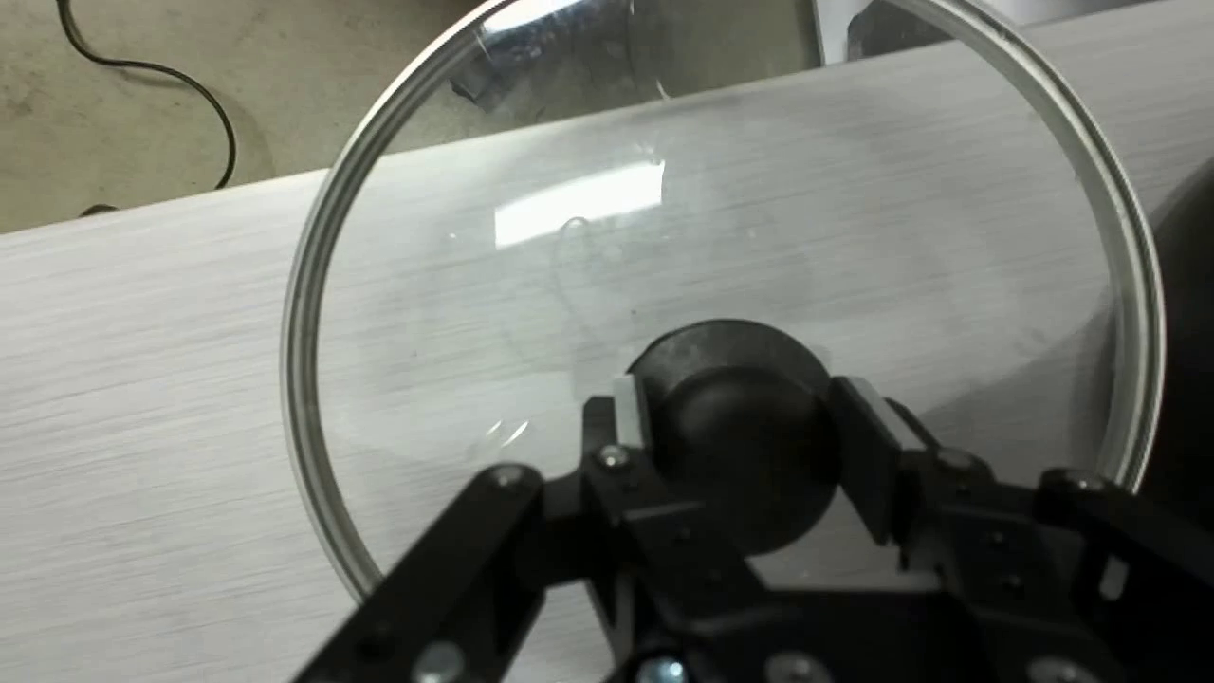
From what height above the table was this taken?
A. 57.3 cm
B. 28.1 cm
B
